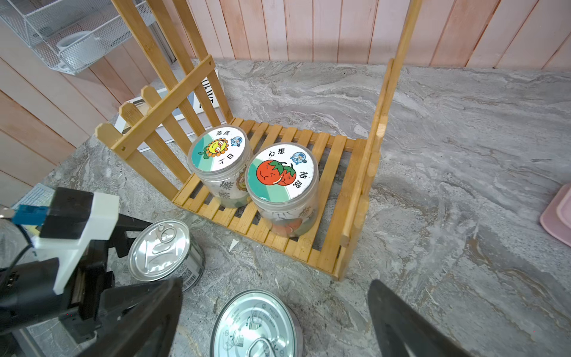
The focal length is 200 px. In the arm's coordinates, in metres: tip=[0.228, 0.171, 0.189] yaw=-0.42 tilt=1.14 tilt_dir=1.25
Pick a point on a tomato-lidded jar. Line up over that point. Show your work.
Tomato-lidded jar: at (282, 171)
Spot straight below the gripper: (307, 321)
Error right in the image ≈ -0.008 m
Error up in the image ≈ 0.123 m
Image right, in the arm's axes = (cos(yaw), sin(yaw)) = (cos(-0.42), sin(-0.42)) = (0.913, -0.408)
Image up, in the arm's axes = (-sin(yaw), cos(yaw)) = (0.408, 0.913)
Move = error right * image right + error up * image up = -0.008 * (0.913, -0.408) + 0.123 * (0.408, 0.913) = (0.043, 0.116) m
Target = tip + move = (0.228, 0.171) + (0.043, 0.116) = (0.271, 0.287) m
Distance to move = sqrt(0.043^2 + 0.116^2) = 0.124 m
Lined up before moving (within 0.02 m)? 0.124 >= 0.02, so no
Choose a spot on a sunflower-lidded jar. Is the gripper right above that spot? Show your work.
Sunflower-lidded jar: at (221, 150)
Spot straight below the gripper: (307, 321)
Error right in the image ≈ -0.087 m
Error up in the image ≈ 0.165 m
Image right, in the arm's axes = (cos(yaw), sin(yaw)) = (cos(-0.42), sin(-0.42)) = (0.913, -0.408)
Image up, in the arm's axes = (-sin(yaw), cos(yaw)) = (0.408, 0.913)
Move = error right * image right + error up * image up = -0.087 * (0.913, -0.408) + 0.165 * (0.408, 0.913) = (-0.012, 0.186) m
Target = tip + move = (0.228, 0.171) + (-0.012, 0.186) = (0.216, 0.357) m
Distance to move = sqrt((-0.012)^2 + 0.186^2) = 0.186 m
Lined up (within 0.02 m)? 0.186 >= 0.02, so no
